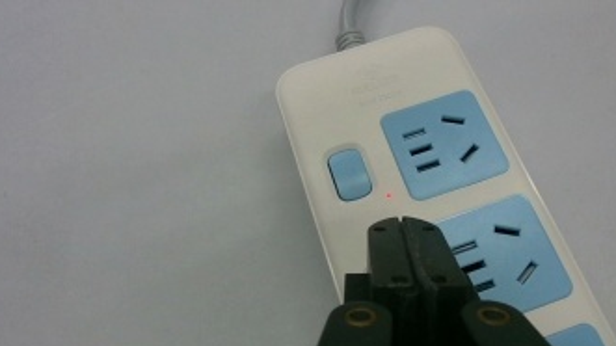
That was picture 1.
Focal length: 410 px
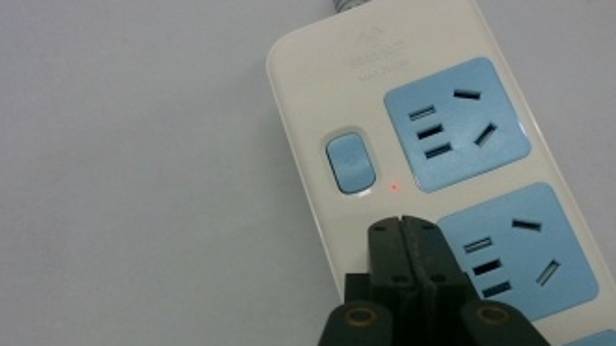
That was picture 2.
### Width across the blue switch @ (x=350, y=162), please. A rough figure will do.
0.01 m.

